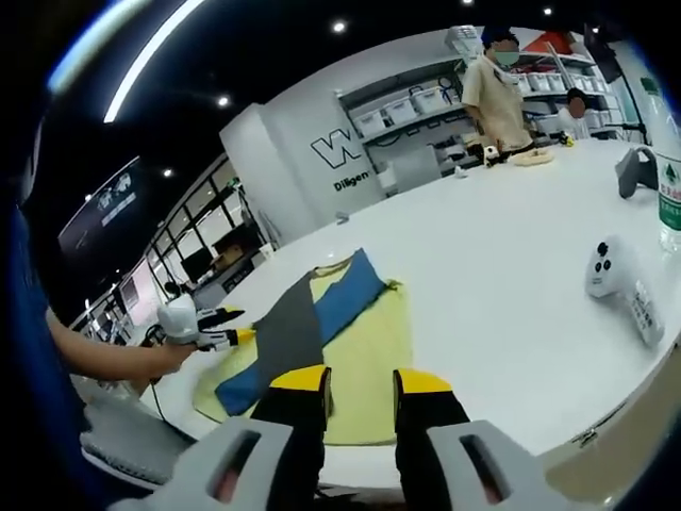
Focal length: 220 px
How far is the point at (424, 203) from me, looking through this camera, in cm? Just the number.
76

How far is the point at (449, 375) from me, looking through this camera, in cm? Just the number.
17

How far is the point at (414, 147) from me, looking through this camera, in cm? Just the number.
242

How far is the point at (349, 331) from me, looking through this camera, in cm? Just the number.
30

